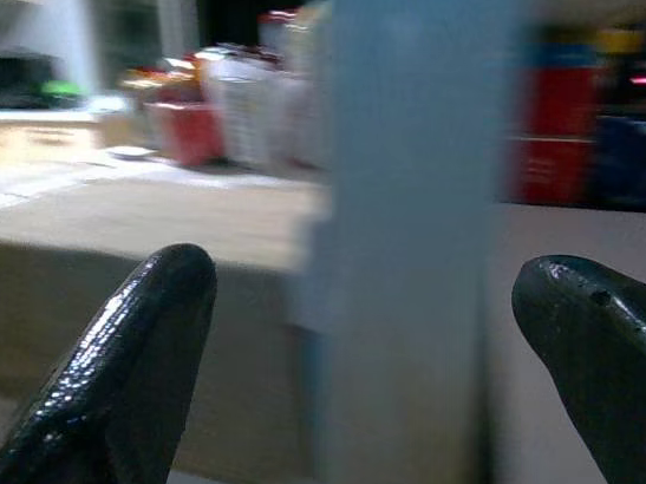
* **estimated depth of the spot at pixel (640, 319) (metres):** 0.067
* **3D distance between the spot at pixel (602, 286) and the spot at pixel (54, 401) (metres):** 0.080
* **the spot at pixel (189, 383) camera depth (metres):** 0.084
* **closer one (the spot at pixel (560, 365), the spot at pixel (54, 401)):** spot at pixel (54, 401)
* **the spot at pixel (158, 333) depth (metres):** 0.071
